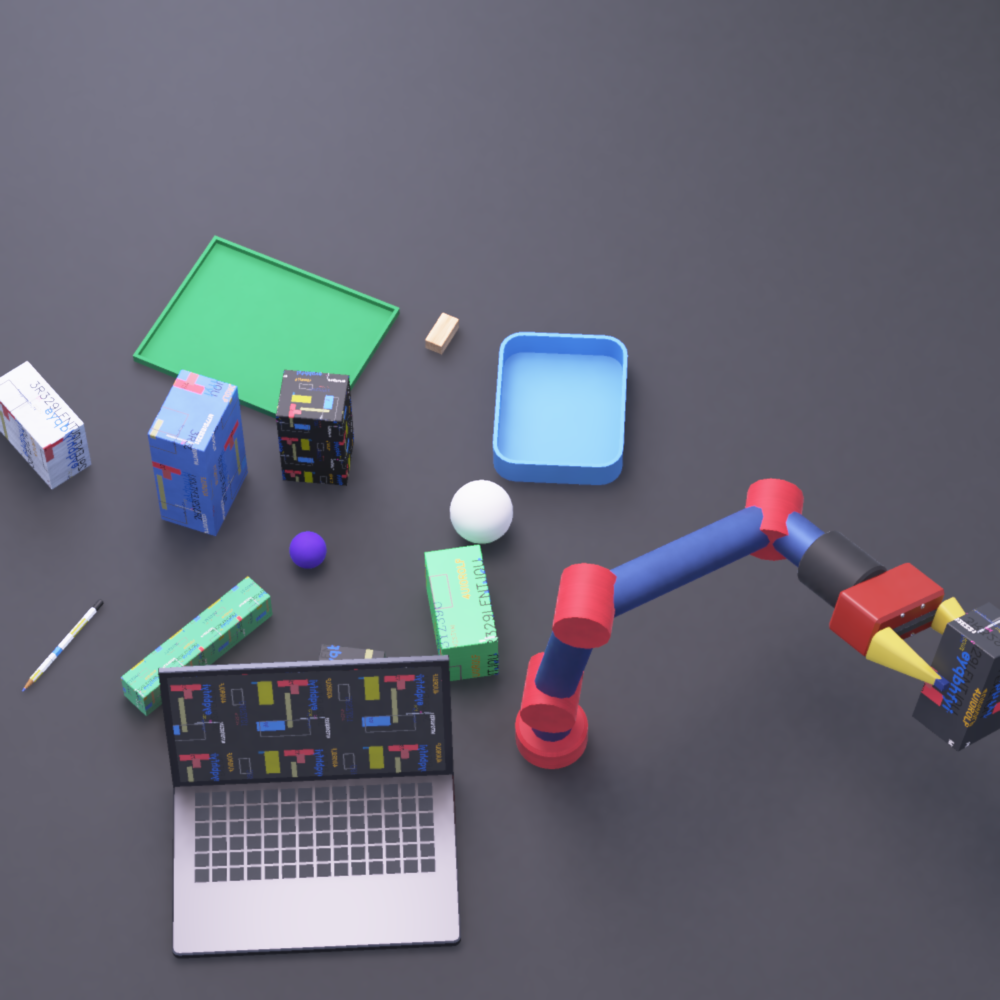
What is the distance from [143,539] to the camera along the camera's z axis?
12.880ft

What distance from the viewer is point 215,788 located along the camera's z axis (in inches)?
146.75

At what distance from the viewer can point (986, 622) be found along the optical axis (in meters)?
3.49

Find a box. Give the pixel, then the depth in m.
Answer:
[199,641], 3.799 m

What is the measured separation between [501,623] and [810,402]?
483mm

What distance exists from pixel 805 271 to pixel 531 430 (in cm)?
41.5

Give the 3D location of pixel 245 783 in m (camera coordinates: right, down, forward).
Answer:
(-0.283, 0.315, 3.730)

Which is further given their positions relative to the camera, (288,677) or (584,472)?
(584,472)

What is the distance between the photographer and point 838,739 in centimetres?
377.0

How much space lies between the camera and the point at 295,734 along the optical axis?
12.055 feet

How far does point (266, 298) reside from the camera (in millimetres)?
4117

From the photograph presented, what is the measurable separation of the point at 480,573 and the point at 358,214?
0.60 m

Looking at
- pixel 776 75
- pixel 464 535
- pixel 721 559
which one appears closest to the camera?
pixel 721 559

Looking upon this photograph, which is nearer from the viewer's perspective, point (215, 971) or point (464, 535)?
point (215, 971)

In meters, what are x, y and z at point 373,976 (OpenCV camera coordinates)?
(-0.136, 0.512, 3.612)

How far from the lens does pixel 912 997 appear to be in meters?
3.59

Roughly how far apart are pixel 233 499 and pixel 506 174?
58.9cm

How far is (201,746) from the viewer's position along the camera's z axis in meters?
3.68
